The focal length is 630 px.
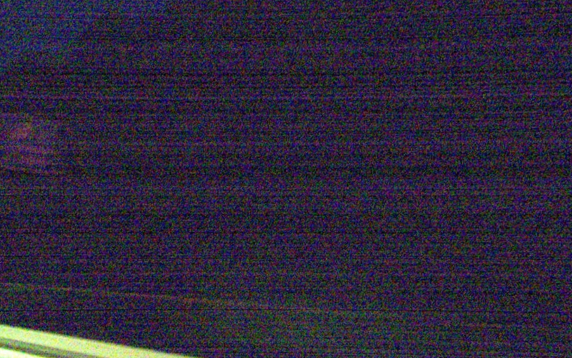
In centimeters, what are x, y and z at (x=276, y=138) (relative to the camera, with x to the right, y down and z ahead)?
(-53, -196, 3250)

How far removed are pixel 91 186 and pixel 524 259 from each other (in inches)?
995

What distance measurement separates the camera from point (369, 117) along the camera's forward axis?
3065 centimetres

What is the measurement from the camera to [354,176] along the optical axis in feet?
99.8

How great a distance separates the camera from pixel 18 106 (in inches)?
1721

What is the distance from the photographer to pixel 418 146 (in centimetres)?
2855

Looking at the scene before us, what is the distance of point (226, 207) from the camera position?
35.2m

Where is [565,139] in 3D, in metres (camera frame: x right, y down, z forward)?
(11.14, -1.50, 26.86)

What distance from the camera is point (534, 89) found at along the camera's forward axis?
2726 cm

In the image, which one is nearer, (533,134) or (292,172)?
(533,134)

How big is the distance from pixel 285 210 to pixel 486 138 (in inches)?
425

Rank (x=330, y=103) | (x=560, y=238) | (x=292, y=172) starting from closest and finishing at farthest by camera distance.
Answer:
1. (x=560, y=238)
2. (x=330, y=103)
3. (x=292, y=172)

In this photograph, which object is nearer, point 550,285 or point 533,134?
point 550,285

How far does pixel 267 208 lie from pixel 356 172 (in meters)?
5.48

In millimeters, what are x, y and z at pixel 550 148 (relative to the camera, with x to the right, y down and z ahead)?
(10083, -1076, 25634)

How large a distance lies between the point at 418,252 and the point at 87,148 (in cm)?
2444

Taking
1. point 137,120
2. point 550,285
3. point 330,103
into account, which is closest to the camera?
point 550,285

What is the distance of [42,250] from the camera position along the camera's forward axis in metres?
43.6

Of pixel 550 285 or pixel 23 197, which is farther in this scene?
pixel 23 197

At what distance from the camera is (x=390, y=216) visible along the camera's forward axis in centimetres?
2893

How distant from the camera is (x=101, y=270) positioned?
34.7m

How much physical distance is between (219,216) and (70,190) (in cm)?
1503

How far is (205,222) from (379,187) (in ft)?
36.7
